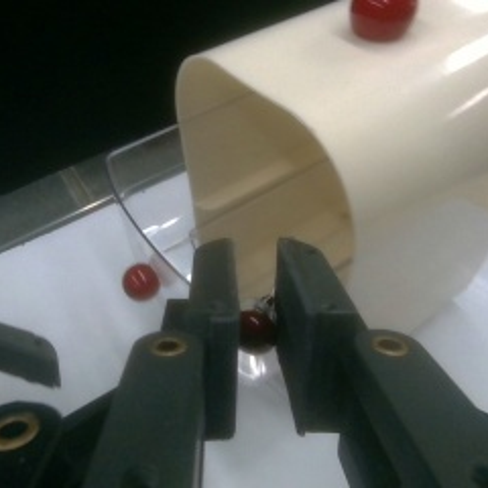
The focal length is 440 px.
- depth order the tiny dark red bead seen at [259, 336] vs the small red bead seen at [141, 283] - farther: the small red bead
